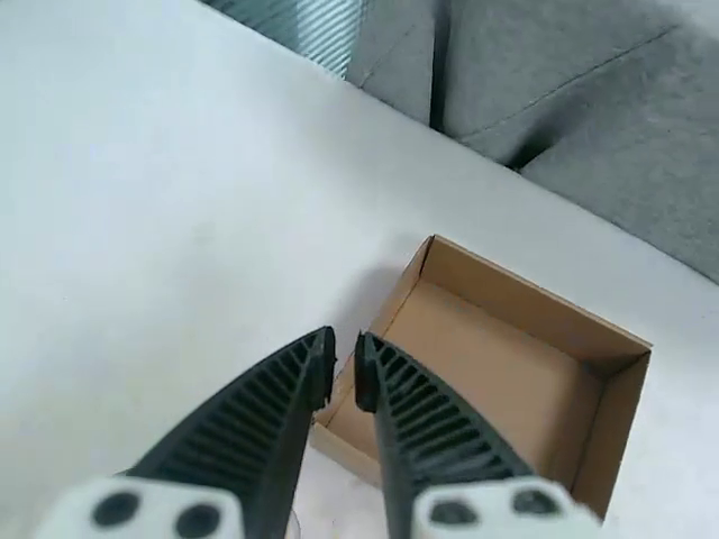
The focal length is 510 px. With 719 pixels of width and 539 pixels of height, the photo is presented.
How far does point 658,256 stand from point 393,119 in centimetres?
25.3

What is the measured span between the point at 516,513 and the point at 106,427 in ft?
0.979

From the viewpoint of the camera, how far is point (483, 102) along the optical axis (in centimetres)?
40.6

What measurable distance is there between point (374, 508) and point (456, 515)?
0.808ft

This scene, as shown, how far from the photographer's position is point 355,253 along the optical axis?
38.6 cm

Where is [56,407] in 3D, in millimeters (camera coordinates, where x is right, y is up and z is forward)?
(-189, -83, 308)

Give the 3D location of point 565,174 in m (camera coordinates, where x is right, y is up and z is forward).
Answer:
(0.160, 0.077, 0.411)

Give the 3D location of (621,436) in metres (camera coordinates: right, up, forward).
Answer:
(0.146, -0.096, 0.292)

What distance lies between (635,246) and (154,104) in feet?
1.397

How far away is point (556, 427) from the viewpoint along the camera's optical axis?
331 millimetres

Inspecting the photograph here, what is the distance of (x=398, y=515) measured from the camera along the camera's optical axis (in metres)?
0.084

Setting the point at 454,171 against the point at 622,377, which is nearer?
the point at 622,377

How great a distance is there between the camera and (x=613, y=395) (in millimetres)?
329

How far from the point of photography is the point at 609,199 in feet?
1.322

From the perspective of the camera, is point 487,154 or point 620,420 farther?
point 487,154

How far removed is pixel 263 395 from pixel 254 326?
249 millimetres

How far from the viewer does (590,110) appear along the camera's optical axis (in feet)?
1.147

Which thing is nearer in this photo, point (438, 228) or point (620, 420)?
point (620, 420)

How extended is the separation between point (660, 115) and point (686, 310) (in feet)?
0.519

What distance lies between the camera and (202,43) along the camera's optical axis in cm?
49.4

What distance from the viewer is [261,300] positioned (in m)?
0.358
